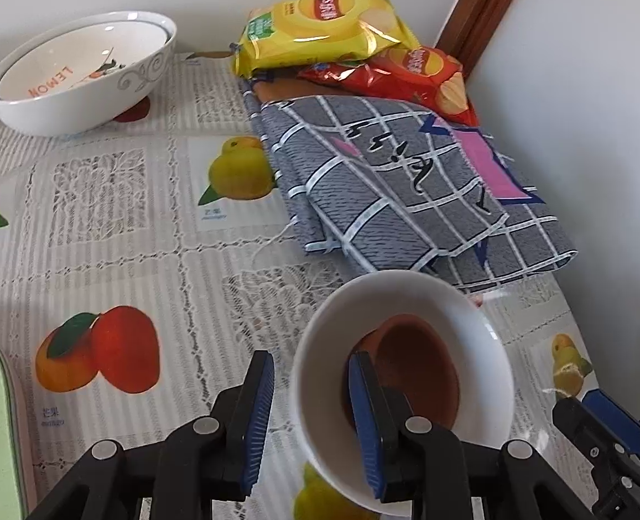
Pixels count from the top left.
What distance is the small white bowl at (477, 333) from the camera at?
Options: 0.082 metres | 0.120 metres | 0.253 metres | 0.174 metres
0.174 metres
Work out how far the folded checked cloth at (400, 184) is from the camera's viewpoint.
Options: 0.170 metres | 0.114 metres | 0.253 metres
0.253 metres
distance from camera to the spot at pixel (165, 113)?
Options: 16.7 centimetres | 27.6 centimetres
27.6 centimetres
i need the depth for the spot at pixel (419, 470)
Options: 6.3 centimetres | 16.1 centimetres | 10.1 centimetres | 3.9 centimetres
6.3 centimetres
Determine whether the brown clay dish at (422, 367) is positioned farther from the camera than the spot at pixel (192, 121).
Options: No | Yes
No
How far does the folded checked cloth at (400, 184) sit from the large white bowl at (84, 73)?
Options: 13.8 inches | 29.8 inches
13.8 inches
